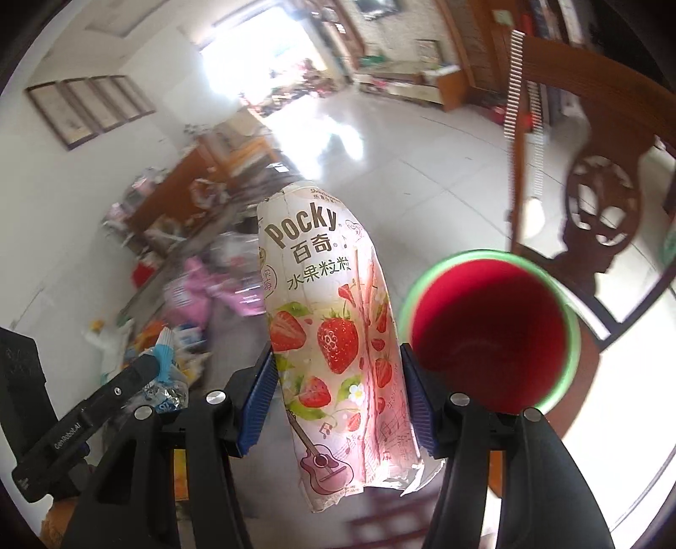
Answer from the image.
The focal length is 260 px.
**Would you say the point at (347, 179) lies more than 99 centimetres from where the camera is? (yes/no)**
yes

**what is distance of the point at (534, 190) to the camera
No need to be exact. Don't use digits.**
one hundred five centimetres

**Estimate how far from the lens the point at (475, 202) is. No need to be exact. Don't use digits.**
one hundred nineteen centimetres

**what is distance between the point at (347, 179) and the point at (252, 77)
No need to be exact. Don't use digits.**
three hundred ninety-five centimetres

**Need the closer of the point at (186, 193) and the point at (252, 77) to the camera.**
the point at (186, 193)

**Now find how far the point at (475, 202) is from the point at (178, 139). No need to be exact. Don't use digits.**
three hundred fifteen centimetres

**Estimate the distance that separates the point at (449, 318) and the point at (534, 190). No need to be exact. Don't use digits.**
one hundred twenty-two centimetres

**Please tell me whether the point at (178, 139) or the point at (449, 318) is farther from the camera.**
the point at (178, 139)

